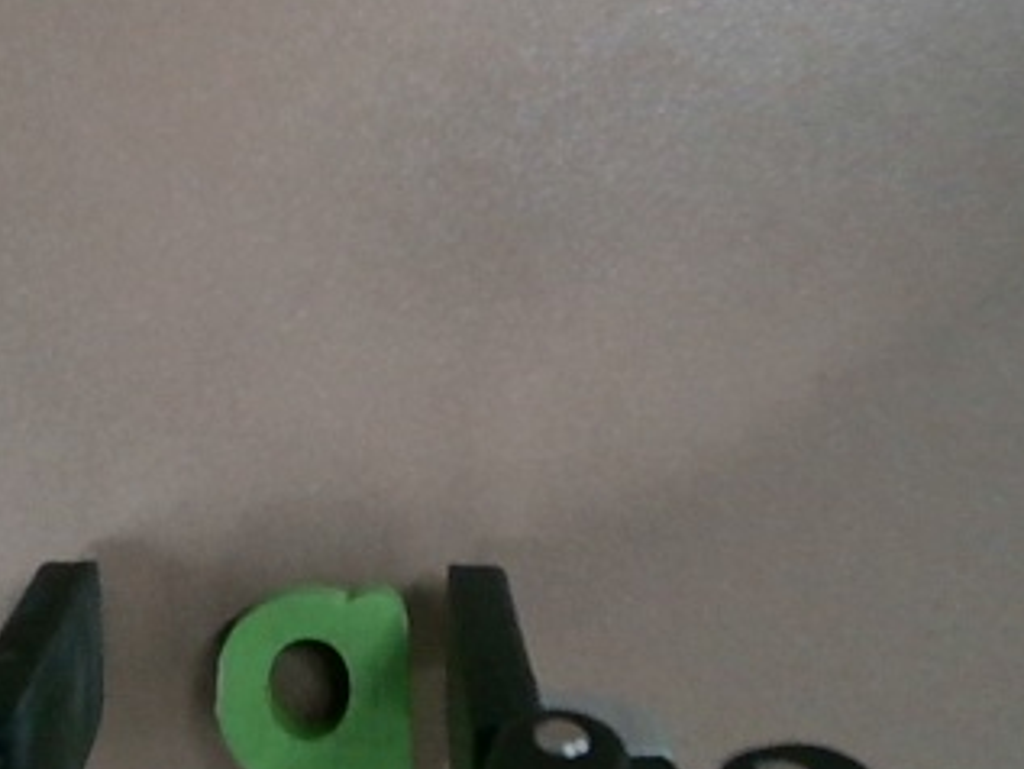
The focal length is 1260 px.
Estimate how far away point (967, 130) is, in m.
0.172
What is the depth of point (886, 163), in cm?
17.1
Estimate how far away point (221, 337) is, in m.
0.165
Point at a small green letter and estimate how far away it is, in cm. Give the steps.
Position in the image: (360, 757)
Opposite edges: (221, 725), (408, 725)
Apparent size = 408 - 221 = 187 px
Real size: about 2.3 cm
Depth = focal length * real size / apparent size = 1260 * 2.3 / 187 = 15.5 cm
